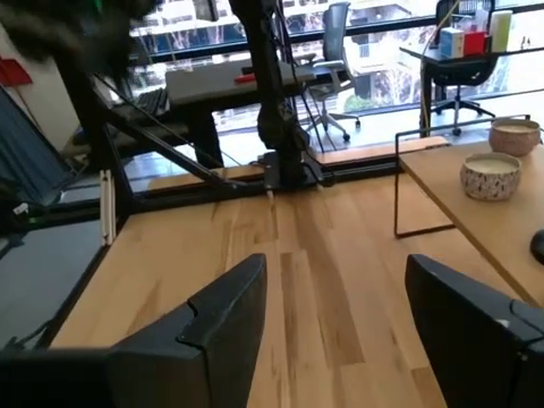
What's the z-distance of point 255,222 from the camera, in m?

Around 0.719 m.

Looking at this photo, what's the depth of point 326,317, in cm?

The depth is 47.7 cm.

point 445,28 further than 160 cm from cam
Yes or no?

Yes.

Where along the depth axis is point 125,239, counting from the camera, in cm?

Roughly 74.3 cm from the viewpoint.

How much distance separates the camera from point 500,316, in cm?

6.3 cm, roughly.

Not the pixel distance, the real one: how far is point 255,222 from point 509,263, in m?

Close to 0.483 m.

